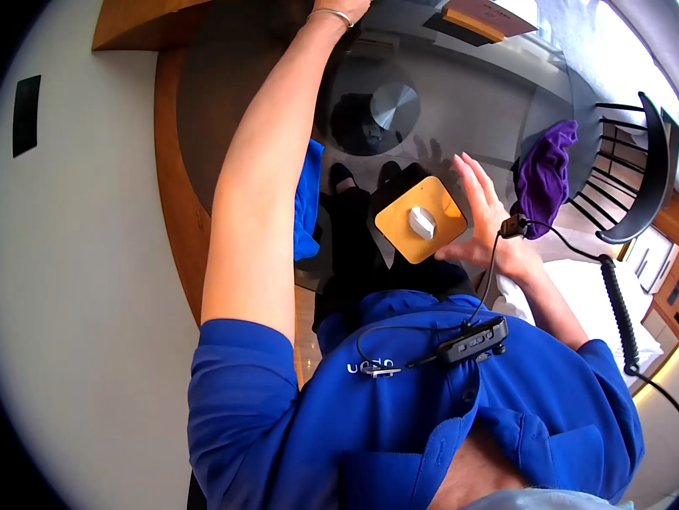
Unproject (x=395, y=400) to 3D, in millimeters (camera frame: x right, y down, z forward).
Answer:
(36, 103, 161)

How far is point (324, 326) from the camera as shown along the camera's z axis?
0.489 meters

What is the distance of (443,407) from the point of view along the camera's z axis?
0.142 m

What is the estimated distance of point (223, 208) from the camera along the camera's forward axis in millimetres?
183

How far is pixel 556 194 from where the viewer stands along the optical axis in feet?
1.100

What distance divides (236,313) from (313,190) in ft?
0.952

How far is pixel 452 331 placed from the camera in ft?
0.730

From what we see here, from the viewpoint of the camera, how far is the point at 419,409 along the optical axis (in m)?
0.157

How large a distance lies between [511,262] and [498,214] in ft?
0.202

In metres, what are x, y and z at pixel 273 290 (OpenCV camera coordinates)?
(-0.046, 0.025, 0.177)

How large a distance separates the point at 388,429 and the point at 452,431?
4.4cm

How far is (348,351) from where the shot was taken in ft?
0.691

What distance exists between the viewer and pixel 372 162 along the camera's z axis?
1.073 metres

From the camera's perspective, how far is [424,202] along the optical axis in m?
0.328

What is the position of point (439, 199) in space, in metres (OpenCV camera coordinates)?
(0.132, -0.074, 0.325)

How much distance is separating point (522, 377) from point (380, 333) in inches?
5.30

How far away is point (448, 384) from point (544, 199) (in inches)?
15.64
